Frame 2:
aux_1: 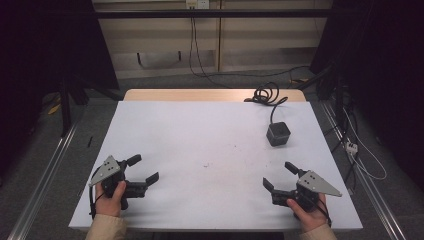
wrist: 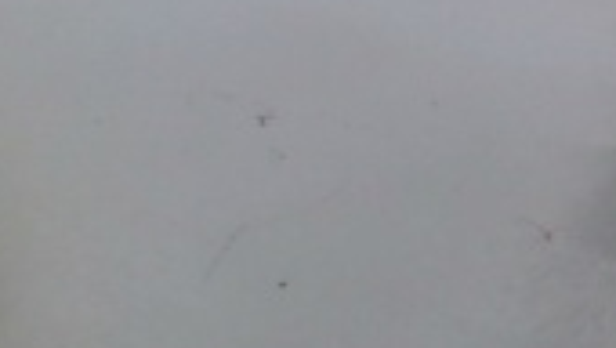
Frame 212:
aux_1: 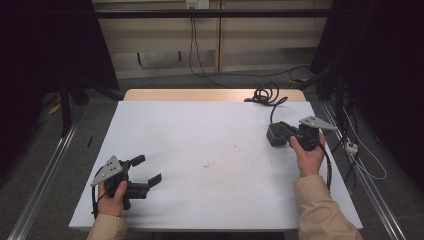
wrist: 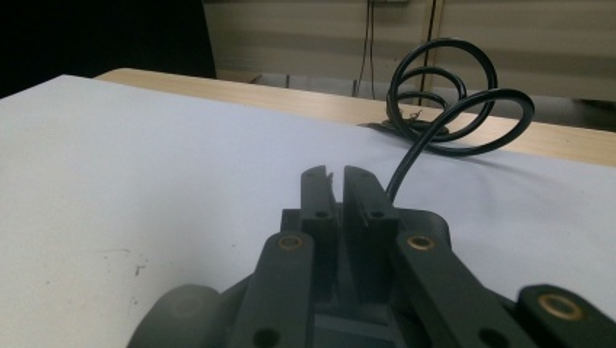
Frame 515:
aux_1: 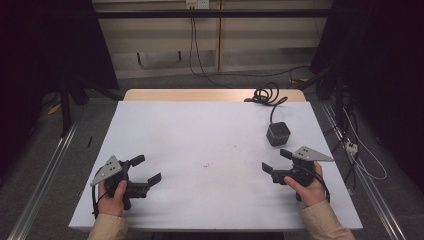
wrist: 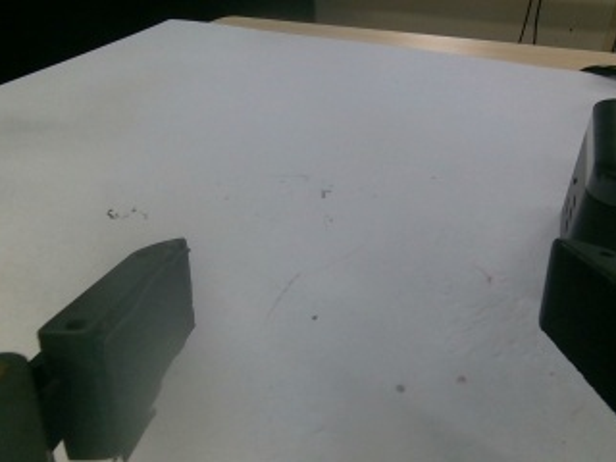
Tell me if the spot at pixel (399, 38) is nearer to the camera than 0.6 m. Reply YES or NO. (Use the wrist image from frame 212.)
NO
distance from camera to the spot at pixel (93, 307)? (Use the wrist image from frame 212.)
0.187 m
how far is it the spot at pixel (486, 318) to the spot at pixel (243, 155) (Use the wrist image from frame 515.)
0.193 m
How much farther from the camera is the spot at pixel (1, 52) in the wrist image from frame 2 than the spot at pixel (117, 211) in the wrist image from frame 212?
0.071 m
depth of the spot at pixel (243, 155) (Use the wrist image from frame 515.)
0.291 m
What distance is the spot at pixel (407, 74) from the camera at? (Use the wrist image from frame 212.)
0.313 m
